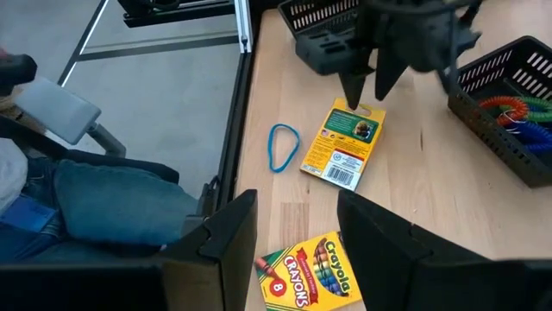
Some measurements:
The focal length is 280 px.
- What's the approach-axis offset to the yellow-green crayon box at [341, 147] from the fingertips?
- 23.5cm along the approach axis.
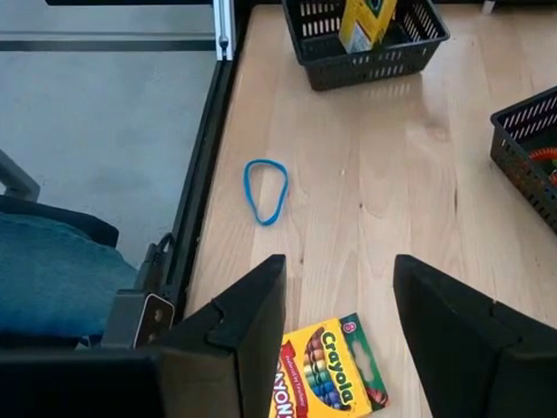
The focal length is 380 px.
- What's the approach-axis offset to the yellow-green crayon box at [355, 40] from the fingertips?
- 35.3cm along the approach axis.
